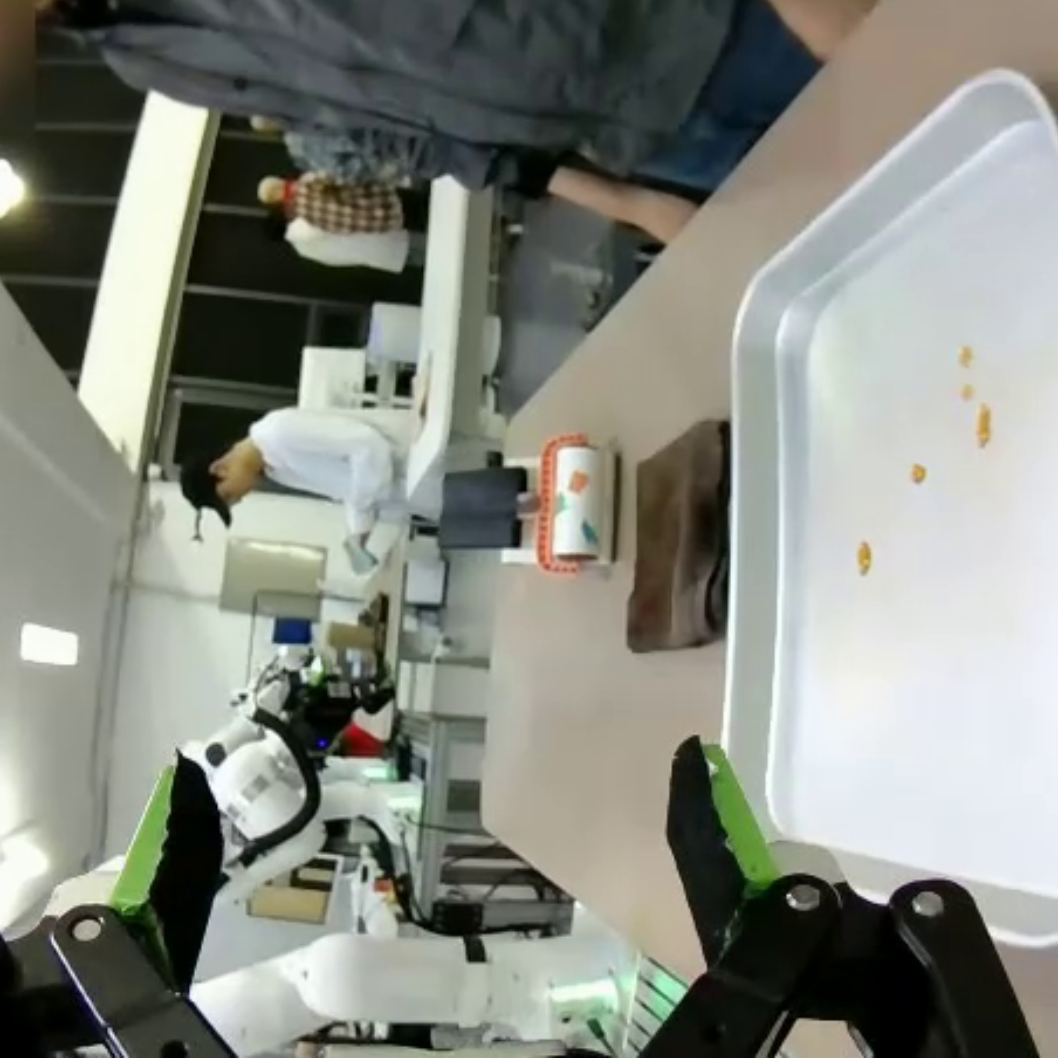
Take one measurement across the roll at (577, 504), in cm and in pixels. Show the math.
True span: about 10.6 cm
Edges: (576, 558), (580, 446)
Span in pixels = sqrt((580 - 576)^2 + (558 - 446)^2) = 112 px
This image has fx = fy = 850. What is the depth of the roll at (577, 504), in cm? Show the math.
Distance = focal length * true span / span in pixels = 850 * 10.6 / 112 = 80.4 cm
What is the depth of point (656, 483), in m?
0.68
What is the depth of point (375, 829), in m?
2.50
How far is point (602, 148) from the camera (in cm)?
72.5
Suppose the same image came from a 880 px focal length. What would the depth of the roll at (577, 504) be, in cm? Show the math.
Distance = focal length * true span / span in pixels = 880 * 10.6 / 112 = 83.3 cm
